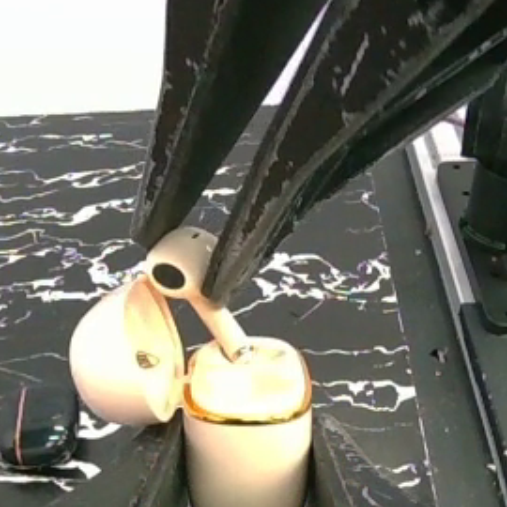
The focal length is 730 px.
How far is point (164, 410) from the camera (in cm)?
12.4
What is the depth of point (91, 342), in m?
0.124
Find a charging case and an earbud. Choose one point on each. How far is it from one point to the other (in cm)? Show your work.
Charging case: pixel (245, 408), depth ~ 11.9 cm
Earbud: pixel (179, 260), depth ~ 15.0 cm
Gap in the image plane ~ 3.1 cm
Depth gap = 15.0 - 11.9 = 3.1 cm
Distance = sqrt(gap in the image plane**2 + depth gap**2) = sqrt(3.1**2 + 3.1**2) = 4.4 cm
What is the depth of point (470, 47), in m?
0.114
